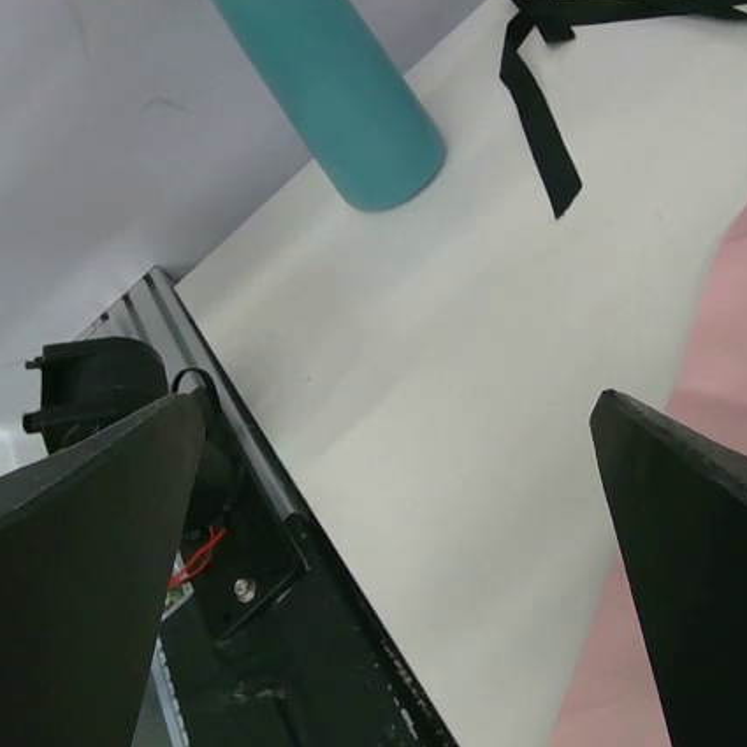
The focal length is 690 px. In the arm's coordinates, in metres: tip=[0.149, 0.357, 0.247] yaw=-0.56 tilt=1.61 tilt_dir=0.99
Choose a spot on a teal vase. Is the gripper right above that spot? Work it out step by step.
Teal vase: at (340, 87)
Going straight down, the gripper lands at: (652, 674)
Error right in the image ≈ -0.098 m
Error up in the image ≈ 0.369 m
Image right, in the arm's axes = (cos(yaw), sin(yaw)) = (cos(-0.56), sin(-0.56)) = (0.847, -0.531)
Image up, in the arm's axes = (-sin(yaw), cos(yaw)) = (0.531, 0.847)
Move = error right × image right + error up × image up = -0.098 × (0.847, -0.531) + 0.369 × (0.531, 0.847) = (0.113, 0.365) m
Target = tip + move = (0.149, 0.357) + (0.113, 0.365) = (0.262, 0.722) m
Distance to move = √(0.113² + 0.365²) = 0.382 m
Lined up (within 0.02 m)? 0.382 ≥ 0.02, so no
